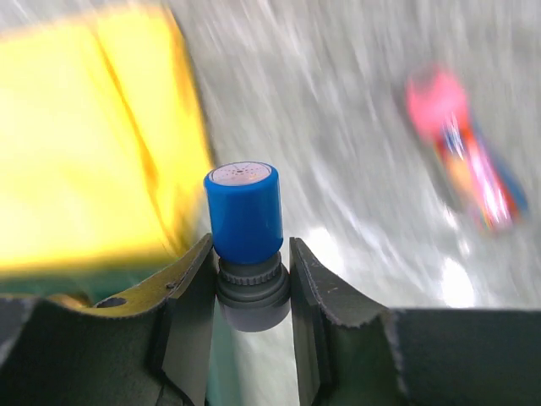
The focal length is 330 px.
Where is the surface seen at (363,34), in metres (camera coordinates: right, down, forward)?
(0.085, -0.155, 0.298)

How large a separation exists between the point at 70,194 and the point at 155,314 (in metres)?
0.326

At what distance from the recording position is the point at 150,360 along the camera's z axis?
0.209 feet

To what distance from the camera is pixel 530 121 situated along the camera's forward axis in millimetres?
278

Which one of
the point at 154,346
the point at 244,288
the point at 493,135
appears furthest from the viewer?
the point at 493,135

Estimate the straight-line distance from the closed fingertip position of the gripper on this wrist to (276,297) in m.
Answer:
0.029

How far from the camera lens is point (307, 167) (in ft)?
1.068

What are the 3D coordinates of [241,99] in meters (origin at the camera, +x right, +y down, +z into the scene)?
(-0.028, -0.106, 0.331)

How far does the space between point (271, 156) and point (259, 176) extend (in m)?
0.220

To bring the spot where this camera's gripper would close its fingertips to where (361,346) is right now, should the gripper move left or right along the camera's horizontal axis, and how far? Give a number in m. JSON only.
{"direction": "right", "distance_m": 0.019}

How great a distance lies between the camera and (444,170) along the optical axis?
0.296 meters

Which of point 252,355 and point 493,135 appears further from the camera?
point 252,355

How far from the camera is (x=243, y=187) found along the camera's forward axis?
10.8 cm

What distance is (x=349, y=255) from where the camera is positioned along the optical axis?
1.074ft

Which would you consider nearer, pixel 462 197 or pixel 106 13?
pixel 462 197

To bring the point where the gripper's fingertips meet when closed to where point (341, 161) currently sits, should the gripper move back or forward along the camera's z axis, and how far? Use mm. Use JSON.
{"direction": "forward", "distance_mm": 168}

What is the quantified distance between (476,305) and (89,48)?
448 mm

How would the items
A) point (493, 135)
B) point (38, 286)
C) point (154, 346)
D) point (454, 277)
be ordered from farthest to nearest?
point (38, 286), point (454, 277), point (493, 135), point (154, 346)

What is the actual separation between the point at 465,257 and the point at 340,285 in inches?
10.55

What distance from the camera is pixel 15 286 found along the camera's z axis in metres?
0.345

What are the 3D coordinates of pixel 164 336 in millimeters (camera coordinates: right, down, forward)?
(-23, 28, 71)

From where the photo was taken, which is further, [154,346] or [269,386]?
[269,386]

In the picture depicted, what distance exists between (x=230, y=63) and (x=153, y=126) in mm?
101

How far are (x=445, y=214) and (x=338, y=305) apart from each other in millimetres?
270

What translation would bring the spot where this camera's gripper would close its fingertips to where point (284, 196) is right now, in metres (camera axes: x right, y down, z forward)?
(0.021, -0.026, 0.185)

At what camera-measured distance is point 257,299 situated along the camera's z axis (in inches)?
4.92

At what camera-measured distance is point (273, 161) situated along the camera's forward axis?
0.332 metres
